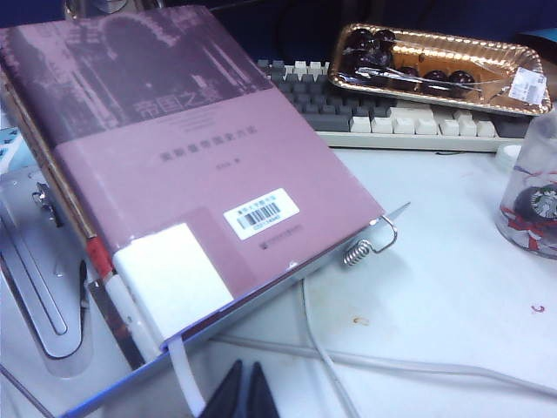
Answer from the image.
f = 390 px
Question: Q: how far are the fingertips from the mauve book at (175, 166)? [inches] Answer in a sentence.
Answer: The straight-line distance between the gripper tips and the mauve book at (175, 166) is 5.7 in.

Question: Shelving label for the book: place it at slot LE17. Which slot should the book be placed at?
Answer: The book should be placed at slot LE17.

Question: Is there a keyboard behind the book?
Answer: Yes, there is.

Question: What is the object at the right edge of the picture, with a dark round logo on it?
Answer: A clear cup

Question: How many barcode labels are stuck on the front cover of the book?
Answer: There is one barcode label on the front cover.

